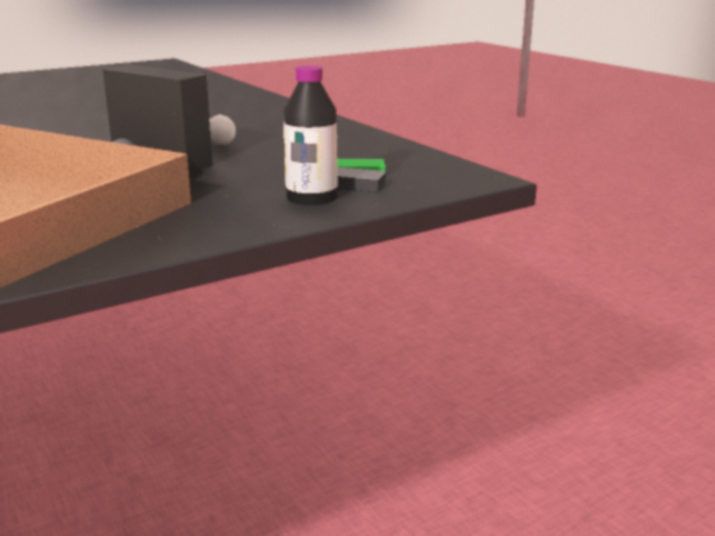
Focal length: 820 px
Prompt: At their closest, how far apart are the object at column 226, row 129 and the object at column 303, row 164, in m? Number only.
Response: 0.231

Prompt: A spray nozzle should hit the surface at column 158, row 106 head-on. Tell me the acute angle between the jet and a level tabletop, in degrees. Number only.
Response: 0

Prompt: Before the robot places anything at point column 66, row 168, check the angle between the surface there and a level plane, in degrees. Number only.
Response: 90

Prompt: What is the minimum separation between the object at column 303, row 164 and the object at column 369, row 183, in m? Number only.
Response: 0.010

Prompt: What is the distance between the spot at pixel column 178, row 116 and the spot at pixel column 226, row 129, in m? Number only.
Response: 0.142

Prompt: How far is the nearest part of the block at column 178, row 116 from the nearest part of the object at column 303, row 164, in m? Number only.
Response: 0.159

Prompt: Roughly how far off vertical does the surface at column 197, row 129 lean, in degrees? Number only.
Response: 0

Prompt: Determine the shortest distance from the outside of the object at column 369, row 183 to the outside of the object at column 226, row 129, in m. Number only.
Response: 0.216

